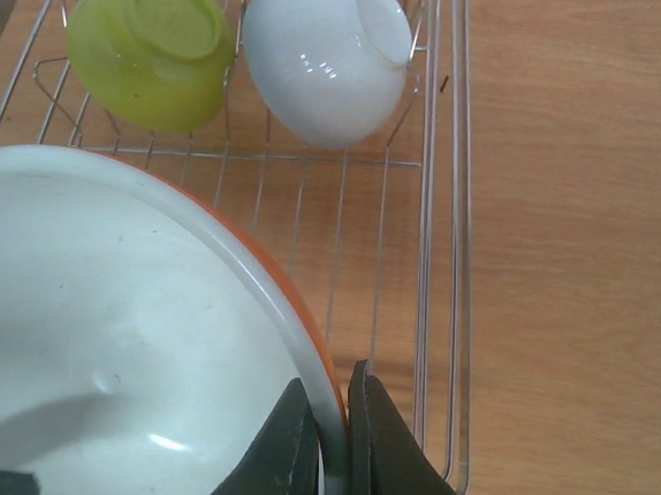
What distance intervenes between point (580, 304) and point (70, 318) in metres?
0.307

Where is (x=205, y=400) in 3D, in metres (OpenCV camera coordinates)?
(-0.036, 0.044, 0.129)

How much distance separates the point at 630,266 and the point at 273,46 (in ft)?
0.927

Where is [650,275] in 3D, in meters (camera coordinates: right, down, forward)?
(0.223, 0.020, 0.313)

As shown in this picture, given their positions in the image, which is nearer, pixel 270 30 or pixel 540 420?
pixel 270 30

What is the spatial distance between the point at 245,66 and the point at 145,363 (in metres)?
0.332

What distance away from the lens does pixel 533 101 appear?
0.366m

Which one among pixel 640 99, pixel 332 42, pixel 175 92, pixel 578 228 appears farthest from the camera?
pixel 640 99

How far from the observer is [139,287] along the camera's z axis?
12.4 cm

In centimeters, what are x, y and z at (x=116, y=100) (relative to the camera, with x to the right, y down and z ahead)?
(-13.6, -9.4, 28.5)

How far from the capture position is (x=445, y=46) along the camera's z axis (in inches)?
15.32

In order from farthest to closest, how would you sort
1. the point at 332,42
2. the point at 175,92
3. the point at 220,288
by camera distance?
the point at 175,92 → the point at 332,42 → the point at 220,288

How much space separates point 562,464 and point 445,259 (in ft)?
0.485

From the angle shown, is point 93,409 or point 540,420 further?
point 540,420

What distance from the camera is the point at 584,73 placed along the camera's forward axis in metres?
0.372

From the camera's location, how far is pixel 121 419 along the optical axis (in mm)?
132

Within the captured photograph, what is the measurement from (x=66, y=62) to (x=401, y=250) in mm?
354

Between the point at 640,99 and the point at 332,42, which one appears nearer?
the point at 332,42

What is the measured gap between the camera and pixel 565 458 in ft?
0.919

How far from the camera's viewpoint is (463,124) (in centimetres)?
36.2

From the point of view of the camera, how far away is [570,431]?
0.285 metres

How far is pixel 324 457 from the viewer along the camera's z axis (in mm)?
79

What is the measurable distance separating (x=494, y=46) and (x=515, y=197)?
0.144 meters
